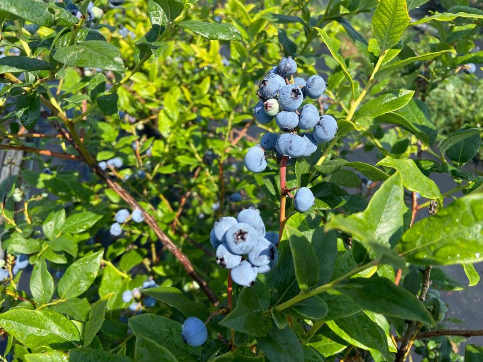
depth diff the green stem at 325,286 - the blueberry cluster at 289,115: -4.5 cm.
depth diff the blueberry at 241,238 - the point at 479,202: 4.4 cm.
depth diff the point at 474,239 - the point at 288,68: -8.9 cm.
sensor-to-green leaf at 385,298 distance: 19.8 cm.
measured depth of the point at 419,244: 19.8 cm.
